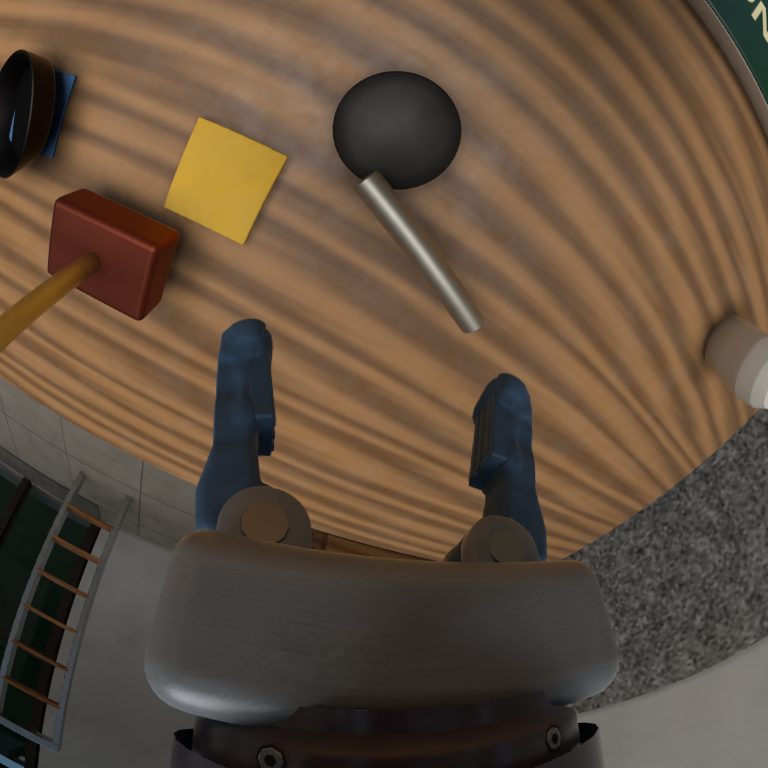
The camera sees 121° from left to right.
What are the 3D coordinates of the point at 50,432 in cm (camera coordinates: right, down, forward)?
(-217.8, 31.7, 164.1)

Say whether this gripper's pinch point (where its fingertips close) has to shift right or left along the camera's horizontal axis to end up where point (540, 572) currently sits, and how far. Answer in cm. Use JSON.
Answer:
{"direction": "right", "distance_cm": 2.7}

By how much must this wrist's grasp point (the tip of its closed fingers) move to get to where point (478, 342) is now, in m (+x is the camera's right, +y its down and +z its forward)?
(0.111, -0.044, 0.287)

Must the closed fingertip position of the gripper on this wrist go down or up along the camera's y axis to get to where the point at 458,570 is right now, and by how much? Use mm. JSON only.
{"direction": "down", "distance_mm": 32}

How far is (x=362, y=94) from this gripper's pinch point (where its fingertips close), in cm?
25.3

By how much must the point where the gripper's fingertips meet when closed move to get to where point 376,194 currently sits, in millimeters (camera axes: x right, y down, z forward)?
(-5, -142, 132)

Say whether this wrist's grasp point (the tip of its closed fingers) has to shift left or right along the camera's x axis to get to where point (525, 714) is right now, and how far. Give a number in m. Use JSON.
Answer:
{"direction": "right", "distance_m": 0.019}

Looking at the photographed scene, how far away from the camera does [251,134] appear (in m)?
0.26

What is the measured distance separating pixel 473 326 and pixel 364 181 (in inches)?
6.47

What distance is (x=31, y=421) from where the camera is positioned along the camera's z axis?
5.192 ft

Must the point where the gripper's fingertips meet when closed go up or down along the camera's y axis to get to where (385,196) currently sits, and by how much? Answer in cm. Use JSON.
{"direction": "up", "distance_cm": 14.2}

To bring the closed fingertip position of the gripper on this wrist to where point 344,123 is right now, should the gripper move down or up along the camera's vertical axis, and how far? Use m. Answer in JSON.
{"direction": "up", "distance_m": 0.210}

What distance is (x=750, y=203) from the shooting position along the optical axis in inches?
10.31

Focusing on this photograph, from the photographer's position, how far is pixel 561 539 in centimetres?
76.5

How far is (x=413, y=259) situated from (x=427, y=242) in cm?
1.9

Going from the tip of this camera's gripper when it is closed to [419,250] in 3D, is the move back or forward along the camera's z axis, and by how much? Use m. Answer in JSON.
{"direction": "forward", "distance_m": 0.162}

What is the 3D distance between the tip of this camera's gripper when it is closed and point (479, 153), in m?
0.27

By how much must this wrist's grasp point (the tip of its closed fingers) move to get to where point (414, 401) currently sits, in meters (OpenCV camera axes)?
(0.041, 0.027, 0.343)

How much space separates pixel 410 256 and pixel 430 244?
2.0 centimetres

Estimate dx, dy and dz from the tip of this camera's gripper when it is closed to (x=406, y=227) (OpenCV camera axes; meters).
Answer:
(0.019, -0.121, 0.149)
